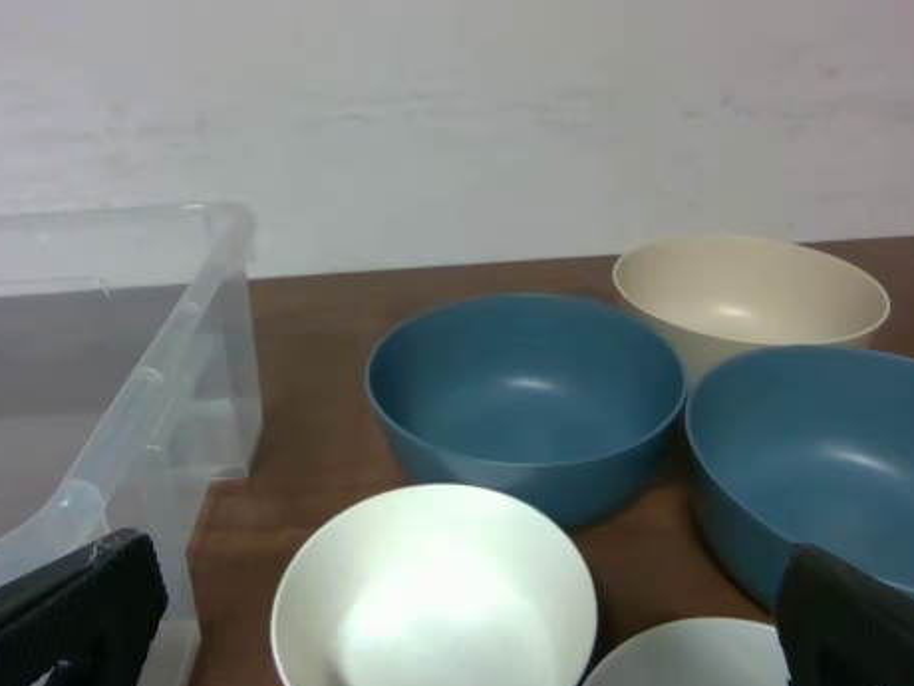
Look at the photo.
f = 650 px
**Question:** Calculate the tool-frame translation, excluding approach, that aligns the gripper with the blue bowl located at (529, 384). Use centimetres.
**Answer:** To line the gripper up with the blue bowl located at (529, 384) in its own frame, it should move 4.3 cm right and 11.9 cm down.

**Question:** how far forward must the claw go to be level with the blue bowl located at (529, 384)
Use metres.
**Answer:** Something like 0.299 m.

